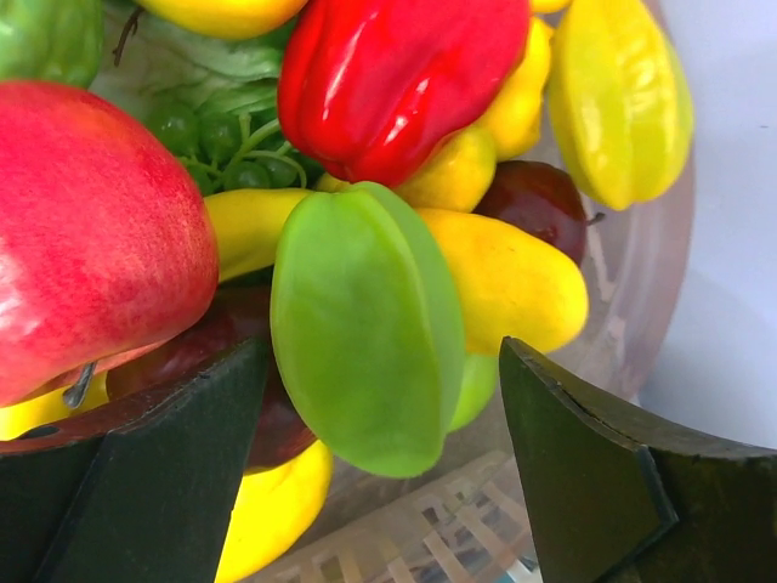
<question>What does the green fruit located at (368, 322) measure across (centimeters)? Digits only.</question>
<answer>6.0</answer>
<question>Please compare the green fruit located at (368, 322) and the red apple located at (109, 258) and say which is nearer to the camera.</question>
<answer>red apple</answer>
<question>So how long's the green fruit located at (368, 322) (centimeters)? Digits only.</question>
<answer>9.0</answer>
